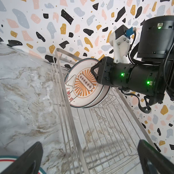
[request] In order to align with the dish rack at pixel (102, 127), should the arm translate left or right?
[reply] Right
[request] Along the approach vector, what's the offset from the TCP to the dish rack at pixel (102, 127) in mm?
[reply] About 229mm
